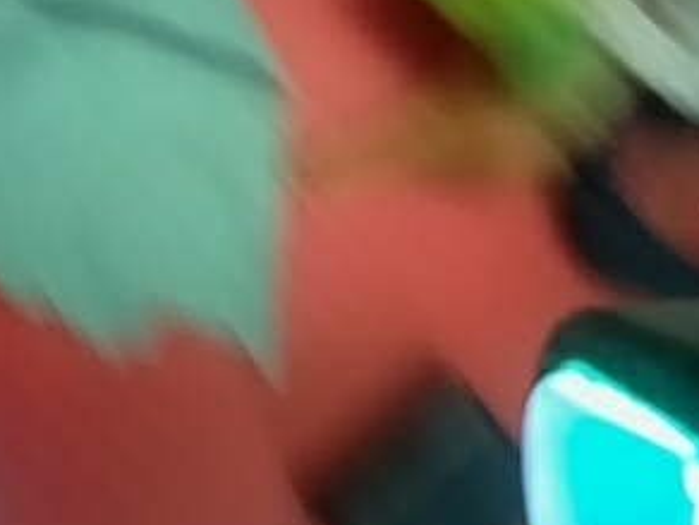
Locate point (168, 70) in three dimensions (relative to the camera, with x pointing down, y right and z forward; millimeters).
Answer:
(-43, -41, 174)

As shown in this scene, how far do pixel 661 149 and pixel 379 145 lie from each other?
7.6cm

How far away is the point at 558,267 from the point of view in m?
0.206

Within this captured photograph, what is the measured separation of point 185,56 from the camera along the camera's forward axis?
0.175 meters

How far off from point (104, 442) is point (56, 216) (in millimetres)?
52

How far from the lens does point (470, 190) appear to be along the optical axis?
19.8cm

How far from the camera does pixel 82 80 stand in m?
0.168

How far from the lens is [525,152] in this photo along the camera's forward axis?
0.197 m

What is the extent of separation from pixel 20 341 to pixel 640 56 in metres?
0.163

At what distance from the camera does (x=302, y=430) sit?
191 millimetres

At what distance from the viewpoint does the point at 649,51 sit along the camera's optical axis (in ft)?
0.654

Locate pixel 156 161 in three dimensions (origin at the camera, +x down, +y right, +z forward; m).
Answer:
(-0.022, -0.043, 0.175)

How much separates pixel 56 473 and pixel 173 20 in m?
0.105

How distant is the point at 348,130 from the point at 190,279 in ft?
0.168

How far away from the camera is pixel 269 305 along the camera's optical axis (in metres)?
0.186

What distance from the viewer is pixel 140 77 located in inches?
6.77

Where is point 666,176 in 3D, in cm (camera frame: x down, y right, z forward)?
(-2.2, 8.2, 21.1)

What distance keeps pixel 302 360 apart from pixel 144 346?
0.121ft
